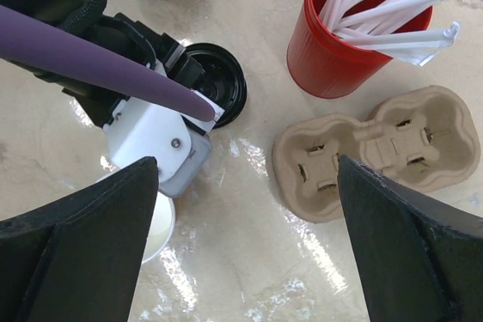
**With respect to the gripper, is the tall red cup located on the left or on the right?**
right

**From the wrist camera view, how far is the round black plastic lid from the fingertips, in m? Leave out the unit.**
0.243

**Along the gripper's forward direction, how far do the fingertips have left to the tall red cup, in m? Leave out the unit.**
0.170

